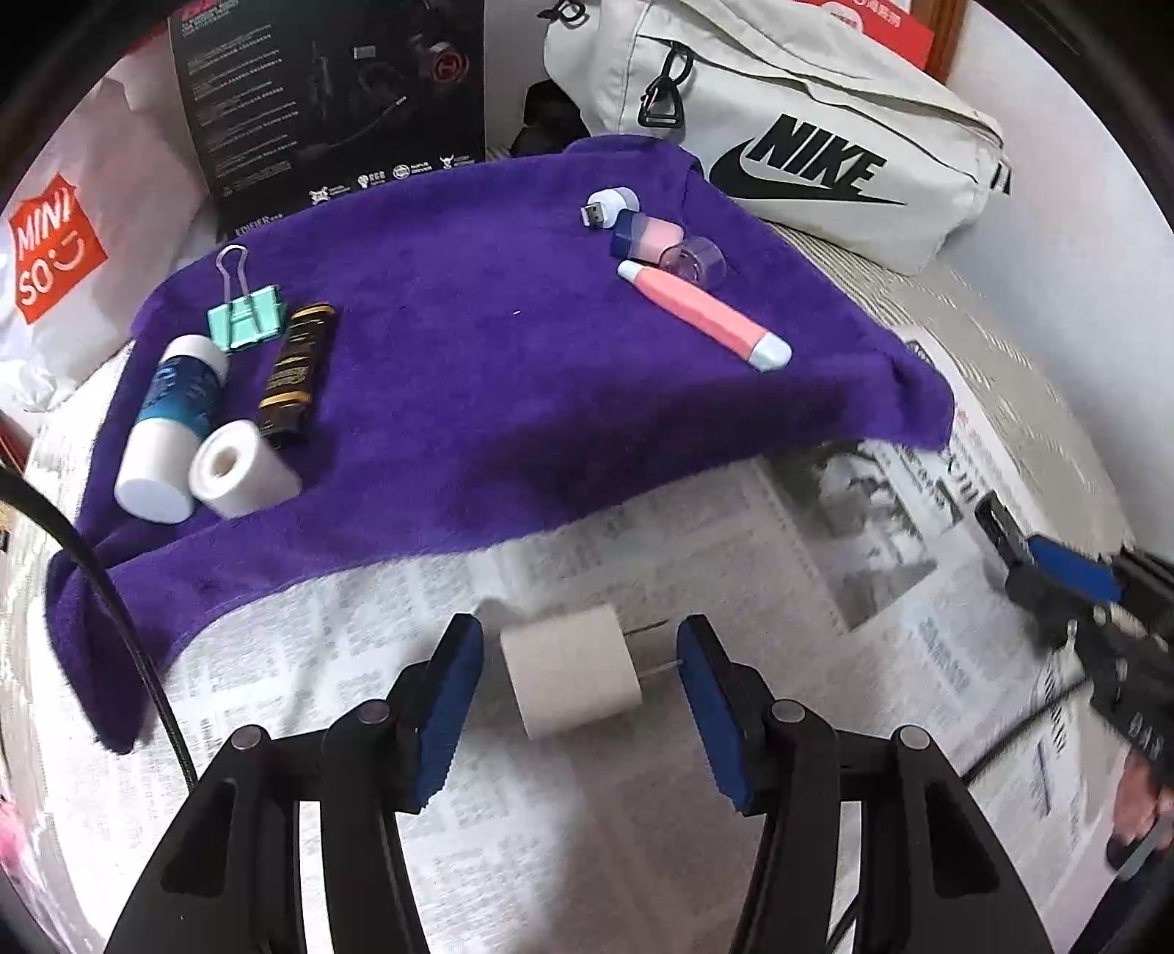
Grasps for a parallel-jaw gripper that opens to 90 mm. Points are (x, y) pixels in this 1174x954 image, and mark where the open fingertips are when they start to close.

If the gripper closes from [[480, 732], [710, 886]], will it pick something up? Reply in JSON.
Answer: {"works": false, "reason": "slips"}

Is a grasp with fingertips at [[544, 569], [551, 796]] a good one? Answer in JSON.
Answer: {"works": true}

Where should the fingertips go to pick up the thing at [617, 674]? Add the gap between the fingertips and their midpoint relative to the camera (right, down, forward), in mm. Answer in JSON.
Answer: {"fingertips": [[477, 701], [657, 650]], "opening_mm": 51, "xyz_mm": [-3, 45, 114]}

